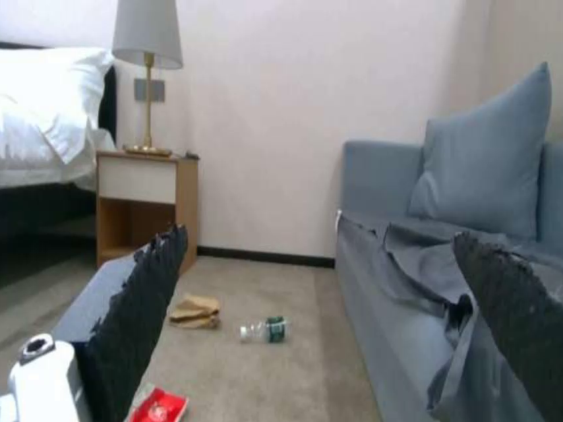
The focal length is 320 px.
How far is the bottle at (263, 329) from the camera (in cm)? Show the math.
Physical size ≈ 15.2 cm
Opposite edges: (240, 329), (285, 329)
Size in the image = 285 - 240 = 45 px
Depth = focal length * physical size / size in the image = 320 * 15.2 / 45 = 108.1 cm
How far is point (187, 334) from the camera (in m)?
1.084
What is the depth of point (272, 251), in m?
1.926
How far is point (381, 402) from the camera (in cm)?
72.6
